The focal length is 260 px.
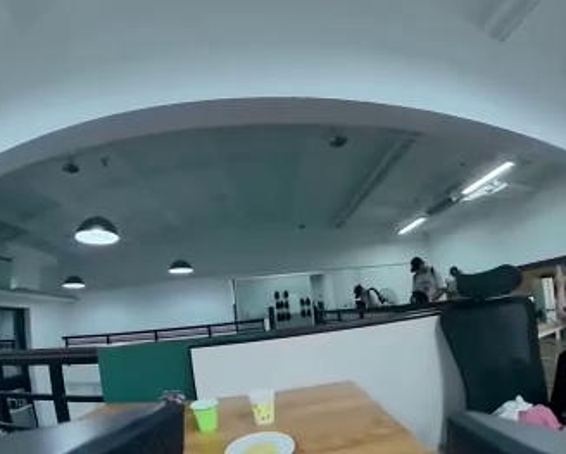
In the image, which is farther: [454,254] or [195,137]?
[454,254]

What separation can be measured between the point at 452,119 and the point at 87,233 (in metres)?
3.677

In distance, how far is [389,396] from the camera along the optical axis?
87.7cm

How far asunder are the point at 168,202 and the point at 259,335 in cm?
407.1

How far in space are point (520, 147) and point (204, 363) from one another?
2.697m

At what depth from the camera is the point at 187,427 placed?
59.6 centimetres

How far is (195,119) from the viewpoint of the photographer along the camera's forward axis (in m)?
1.478

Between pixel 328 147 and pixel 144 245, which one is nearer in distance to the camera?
pixel 328 147

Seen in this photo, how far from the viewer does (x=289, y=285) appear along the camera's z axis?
226.07 inches

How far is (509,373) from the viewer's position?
0.763m

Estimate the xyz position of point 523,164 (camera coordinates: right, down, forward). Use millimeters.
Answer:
(3943, -1266, 3361)

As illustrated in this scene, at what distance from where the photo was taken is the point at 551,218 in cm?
329.5

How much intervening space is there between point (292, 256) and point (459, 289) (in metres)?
4.589

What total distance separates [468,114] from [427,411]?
1.876m

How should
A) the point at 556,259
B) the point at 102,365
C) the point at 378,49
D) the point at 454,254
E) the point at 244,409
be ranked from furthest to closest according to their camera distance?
the point at 454,254, the point at 556,259, the point at 378,49, the point at 102,365, the point at 244,409

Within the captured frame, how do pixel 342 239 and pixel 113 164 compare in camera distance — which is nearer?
pixel 113 164

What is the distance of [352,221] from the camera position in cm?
546.9

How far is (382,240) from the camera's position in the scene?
18.321 ft

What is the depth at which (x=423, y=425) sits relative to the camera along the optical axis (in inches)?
33.00

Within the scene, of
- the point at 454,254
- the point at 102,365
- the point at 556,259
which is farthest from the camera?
the point at 454,254

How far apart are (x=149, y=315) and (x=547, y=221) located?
8.199 metres

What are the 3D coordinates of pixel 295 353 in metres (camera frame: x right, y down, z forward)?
(0.042, 0.479, 0.913)

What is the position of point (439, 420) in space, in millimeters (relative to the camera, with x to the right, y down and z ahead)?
(714, 868, 846)
